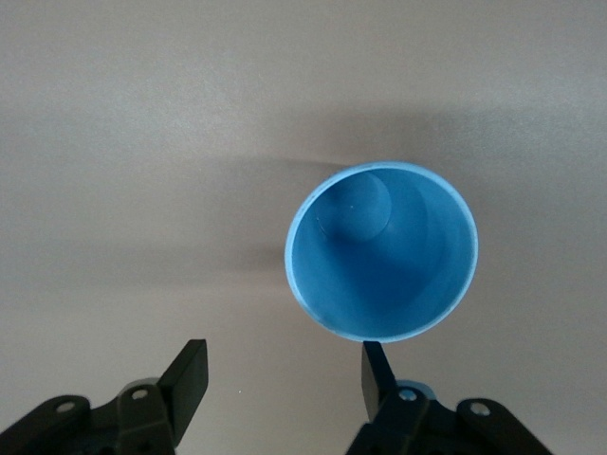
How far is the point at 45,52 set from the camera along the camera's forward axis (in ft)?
0.734

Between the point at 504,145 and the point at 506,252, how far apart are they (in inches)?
3.00

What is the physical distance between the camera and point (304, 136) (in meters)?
0.239

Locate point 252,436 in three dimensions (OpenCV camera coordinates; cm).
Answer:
(-4.5, 17.2, 30.6)

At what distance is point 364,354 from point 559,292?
0.675 ft

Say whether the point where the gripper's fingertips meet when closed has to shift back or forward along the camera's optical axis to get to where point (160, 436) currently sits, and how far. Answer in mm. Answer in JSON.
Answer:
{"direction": "back", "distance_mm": 76}

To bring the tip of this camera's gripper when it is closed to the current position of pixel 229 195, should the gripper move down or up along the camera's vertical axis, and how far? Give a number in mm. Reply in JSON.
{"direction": "up", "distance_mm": 87}

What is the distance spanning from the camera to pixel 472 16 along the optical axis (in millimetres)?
219

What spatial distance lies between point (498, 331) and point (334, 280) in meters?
0.160

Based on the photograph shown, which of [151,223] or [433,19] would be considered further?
[151,223]

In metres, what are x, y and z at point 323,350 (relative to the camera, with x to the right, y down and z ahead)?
(0.013, 0.092, 0.283)

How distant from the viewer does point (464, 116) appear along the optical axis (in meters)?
0.236

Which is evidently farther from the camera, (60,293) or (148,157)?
(60,293)

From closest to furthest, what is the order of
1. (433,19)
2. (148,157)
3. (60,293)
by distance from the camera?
(433,19), (148,157), (60,293)

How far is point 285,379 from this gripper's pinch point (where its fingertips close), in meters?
0.138

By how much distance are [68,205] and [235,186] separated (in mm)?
116

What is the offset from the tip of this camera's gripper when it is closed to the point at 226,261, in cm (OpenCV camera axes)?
(-4.7, -4.1, 9.8)

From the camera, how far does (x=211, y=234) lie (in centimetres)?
25.7

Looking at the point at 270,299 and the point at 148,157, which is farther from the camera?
the point at 270,299

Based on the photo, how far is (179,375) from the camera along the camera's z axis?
126 mm

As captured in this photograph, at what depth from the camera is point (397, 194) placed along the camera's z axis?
24.0 cm

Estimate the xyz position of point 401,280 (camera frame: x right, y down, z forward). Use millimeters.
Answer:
(52, 26, 200)

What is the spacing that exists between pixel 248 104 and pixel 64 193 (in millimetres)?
139

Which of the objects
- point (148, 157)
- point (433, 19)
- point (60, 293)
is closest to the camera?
point (433, 19)

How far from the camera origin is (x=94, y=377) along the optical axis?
0.289 metres

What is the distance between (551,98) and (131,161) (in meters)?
0.276

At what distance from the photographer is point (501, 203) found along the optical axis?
0.826 feet
